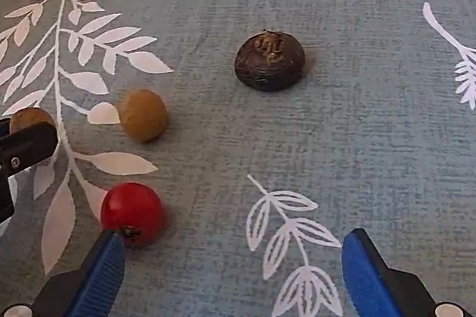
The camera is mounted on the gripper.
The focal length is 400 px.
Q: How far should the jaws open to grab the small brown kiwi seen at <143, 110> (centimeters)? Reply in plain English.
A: My estimate is 2.5 centimeters.
